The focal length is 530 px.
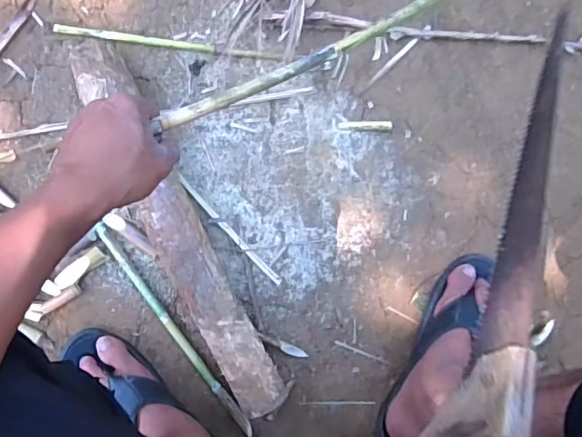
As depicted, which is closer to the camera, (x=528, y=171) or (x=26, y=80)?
(x=528, y=171)

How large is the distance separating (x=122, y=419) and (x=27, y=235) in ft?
0.688

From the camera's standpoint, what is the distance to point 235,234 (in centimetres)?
68.6

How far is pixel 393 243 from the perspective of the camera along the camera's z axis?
2.401 feet

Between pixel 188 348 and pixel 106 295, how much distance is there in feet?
0.409

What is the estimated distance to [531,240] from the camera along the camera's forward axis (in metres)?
0.391

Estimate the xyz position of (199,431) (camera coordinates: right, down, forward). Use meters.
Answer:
(-0.103, 0.242, 0.583)

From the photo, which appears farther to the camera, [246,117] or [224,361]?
[246,117]

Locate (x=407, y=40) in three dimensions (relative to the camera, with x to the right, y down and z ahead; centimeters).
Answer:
(15.8, -24.6, 76.0)

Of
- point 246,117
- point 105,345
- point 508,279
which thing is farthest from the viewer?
point 246,117

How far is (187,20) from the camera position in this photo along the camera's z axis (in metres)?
0.718

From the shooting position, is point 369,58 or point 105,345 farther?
point 369,58

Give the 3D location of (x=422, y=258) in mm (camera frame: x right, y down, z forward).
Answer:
(175, 55, 736)

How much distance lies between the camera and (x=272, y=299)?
27.15 inches

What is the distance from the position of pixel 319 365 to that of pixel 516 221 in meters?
0.366

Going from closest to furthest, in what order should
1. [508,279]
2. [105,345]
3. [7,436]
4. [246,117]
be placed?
[7,436] < [508,279] < [105,345] < [246,117]

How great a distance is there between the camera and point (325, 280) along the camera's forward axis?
705 mm

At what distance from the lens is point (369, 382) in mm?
705

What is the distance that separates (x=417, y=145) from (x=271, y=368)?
36.1cm

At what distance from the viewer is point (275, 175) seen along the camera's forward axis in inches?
28.06

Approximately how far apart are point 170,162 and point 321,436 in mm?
450

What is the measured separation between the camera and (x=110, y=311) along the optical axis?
0.654 m

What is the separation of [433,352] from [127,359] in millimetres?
364
